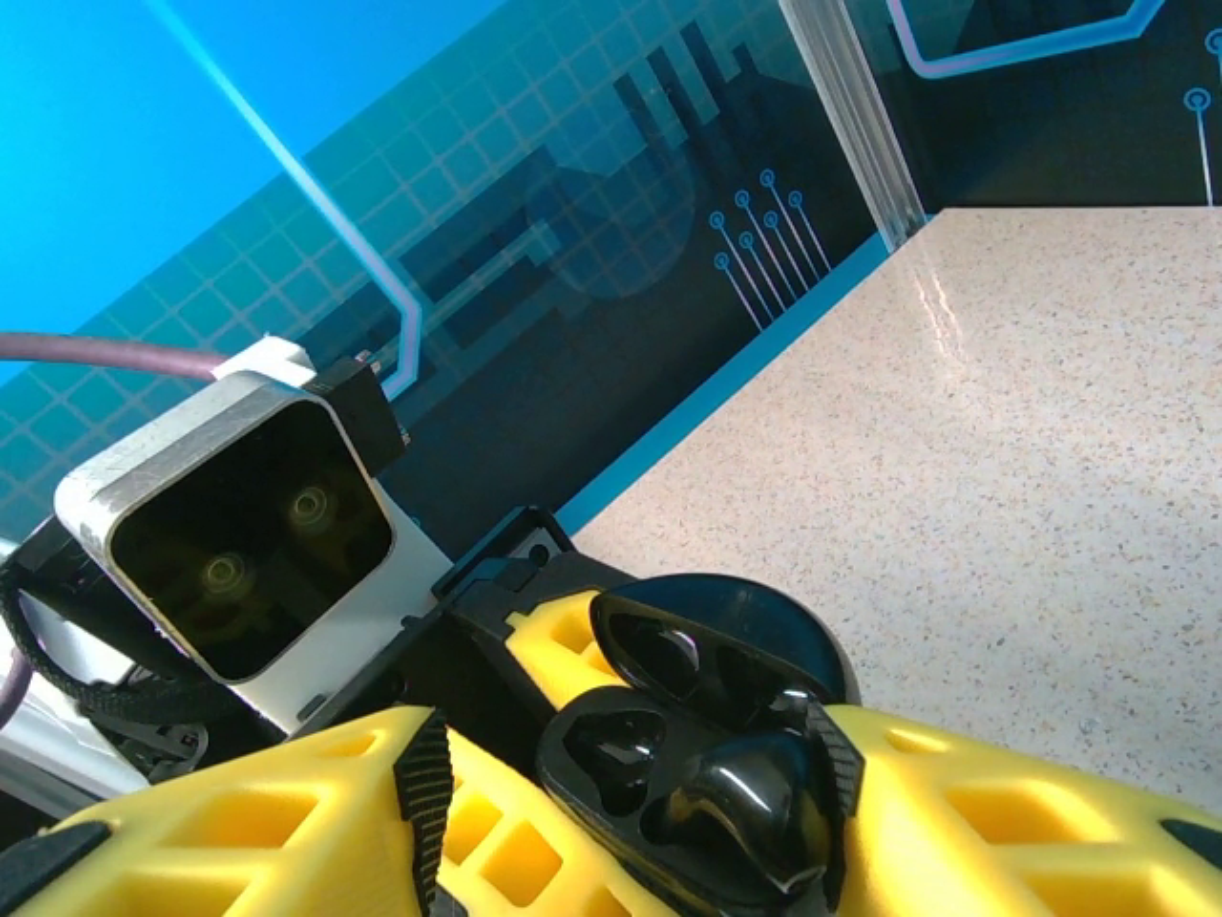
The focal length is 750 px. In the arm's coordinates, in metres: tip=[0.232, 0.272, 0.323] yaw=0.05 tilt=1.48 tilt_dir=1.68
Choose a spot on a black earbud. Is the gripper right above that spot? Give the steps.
Black earbud: pixel (749, 784)
Where the gripper would land: (679, 801)
Offset right in the picture: about 0.014 m
Offset up in the picture: about -0.008 m, after correcting for the viewing angle (in raw pixels, the point is above the landing spot)
Picture right, in the arm's axes = (cos(yaw), sin(yaw)) = (cos(0.05), sin(0.05)) = (0.999, 0.050)
Picture up, in the arm's axes = (-sin(yaw), cos(yaw)) = (-0.050, 0.999)
Move = offset right * picture right + offset up * picture up = 0.014 * (0.999, 0.050) + (-0.008) * (-0.050, 0.999) = (0.014, -0.007) m
New position = tip + move = (0.232, 0.272) + (0.014, -0.007) = (0.246, 0.265) m
Distance to move = sqrt(0.014^2 + (-0.007)^2) = 0.016 m
Lined up (within 0.02 m)? 0.016 < 0.02, so yes
